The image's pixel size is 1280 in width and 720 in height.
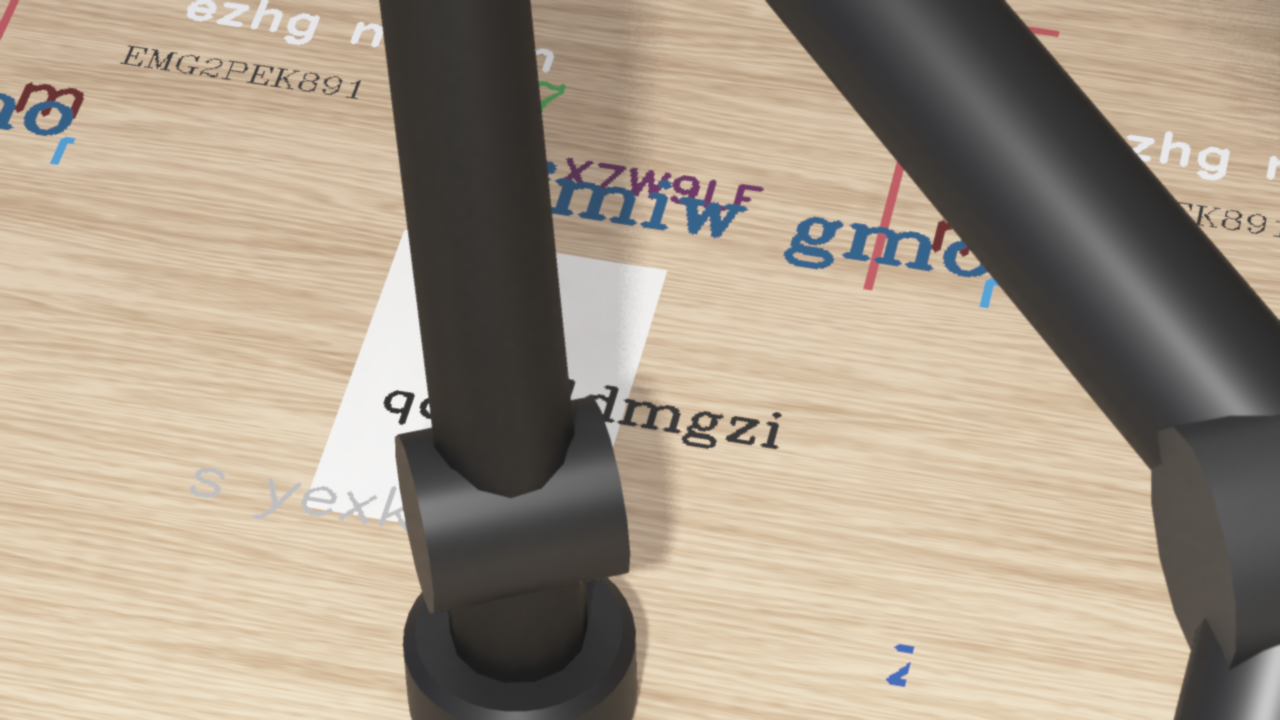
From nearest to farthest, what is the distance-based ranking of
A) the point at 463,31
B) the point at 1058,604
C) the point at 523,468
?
the point at 463,31
the point at 523,468
the point at 1058,604

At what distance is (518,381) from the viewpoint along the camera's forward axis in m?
1.234

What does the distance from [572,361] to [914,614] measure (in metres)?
0.154

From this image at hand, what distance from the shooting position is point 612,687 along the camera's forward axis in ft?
4.310

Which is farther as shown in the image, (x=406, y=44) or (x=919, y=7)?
(x=406, y=44)

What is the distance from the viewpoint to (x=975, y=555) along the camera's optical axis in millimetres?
1387

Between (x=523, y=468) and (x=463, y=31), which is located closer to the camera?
(x=463, y=31)

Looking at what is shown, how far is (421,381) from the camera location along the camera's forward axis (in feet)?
4.725

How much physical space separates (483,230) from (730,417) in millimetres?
242

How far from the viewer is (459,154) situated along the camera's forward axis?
1190 millimetres

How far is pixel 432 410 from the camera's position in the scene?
4.109ft

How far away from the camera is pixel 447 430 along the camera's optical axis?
1.248 m

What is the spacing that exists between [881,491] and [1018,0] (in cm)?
23.6

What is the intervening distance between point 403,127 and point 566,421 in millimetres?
110

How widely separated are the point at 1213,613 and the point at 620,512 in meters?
0.377

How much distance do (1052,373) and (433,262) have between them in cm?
29.7

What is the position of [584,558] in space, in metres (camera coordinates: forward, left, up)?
(1.265, 0.016, -0.057)

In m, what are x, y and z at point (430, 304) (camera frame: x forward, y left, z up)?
(1.225, 0.059, 0.016)

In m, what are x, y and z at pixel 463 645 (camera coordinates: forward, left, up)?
(1.311, 0.053, -0.086)

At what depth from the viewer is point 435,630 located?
1.325 metres

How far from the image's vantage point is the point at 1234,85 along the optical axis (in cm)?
152.7

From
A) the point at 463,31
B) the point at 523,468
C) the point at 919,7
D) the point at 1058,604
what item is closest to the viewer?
the point at 919,7

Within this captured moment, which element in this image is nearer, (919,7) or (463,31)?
(919,7)
